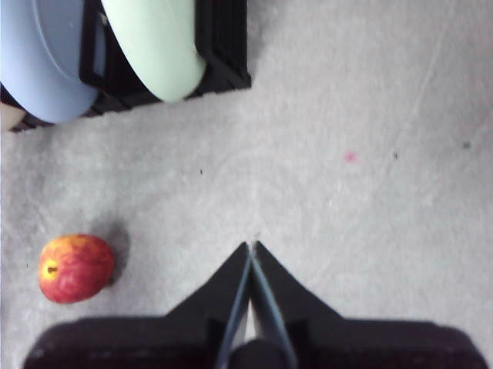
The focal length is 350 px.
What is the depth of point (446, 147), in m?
0.280
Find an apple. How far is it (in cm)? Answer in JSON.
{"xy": [75, 267], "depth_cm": 36.4}
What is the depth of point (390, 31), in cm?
31.1
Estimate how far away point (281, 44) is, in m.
0.355
